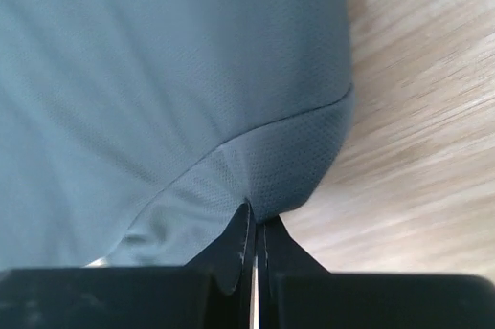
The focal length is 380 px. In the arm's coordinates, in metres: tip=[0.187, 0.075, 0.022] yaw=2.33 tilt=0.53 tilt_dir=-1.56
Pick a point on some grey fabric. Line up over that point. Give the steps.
Grey fabric: pixel (151, 84)
Where the gripper would land: (269, 197)
Offset right in the picture: about -0.049 m
Offset up in the picture: about 0.044 m
Picture right, in the arm's axes = (cos(yaw), sin(yaw)) = (cos(2.33), sin(2.33)) = (-0.688, 0.725)
Picture up, in the arm's axes = (-sin(yaw), cos(yaw)) = (-0.725, -0.688)
Move = offset right * picture right + offset up * picture up = -0.049 * (-0.688, 0.725) + 0.044 * (-0.725, -0.688) = (0.002, -0.066) m
Target = tip + move = (0.187, 0.075) + (0.002, -0.066) = (0.189, 0.009) m
Length of the move = sqrt(0.002^2 + (-0.066)^2) = 0.066 m
Already lined up (within 0.02 m)? 0.066 >= 0.02, so no
